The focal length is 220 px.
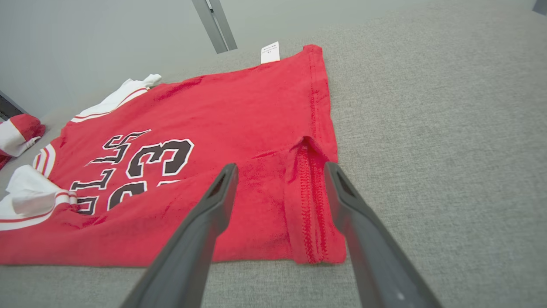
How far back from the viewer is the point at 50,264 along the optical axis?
0.633 feet

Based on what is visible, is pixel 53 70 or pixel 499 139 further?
pixel 53 70

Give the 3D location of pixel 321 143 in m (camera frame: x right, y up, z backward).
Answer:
(0.040, 0.008, -0.178)

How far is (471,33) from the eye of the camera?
0.24 m

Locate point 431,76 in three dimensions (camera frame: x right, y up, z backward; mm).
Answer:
(154, 75, -206)

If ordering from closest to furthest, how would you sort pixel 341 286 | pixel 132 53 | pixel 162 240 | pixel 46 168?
pixel 341 286
pixel 162 240
pixel 46 168
pixel 132 53

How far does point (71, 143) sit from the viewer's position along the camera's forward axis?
31.1cm

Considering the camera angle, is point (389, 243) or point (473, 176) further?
point (473, 176)

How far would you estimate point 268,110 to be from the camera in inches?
8.95

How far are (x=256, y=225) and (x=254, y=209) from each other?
0.01 meters

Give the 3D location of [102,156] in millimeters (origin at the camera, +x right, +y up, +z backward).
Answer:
(-214, -3, -265)

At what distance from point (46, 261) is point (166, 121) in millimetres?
181

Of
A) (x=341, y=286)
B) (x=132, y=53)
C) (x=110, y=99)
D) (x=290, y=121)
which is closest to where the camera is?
(x=341, y=286)

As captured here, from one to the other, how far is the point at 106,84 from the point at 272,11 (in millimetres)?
708

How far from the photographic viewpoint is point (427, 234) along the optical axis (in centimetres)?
12.9

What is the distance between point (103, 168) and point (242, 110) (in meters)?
0.18

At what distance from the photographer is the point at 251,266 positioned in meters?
0.15

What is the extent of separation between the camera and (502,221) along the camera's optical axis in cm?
12.1

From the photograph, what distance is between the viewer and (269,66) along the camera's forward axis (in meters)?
0.28

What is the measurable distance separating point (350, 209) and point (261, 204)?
0.09m

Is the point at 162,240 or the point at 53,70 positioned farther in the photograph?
the point at 53,70

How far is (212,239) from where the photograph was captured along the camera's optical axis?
0.249ft

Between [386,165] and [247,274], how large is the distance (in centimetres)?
12.6
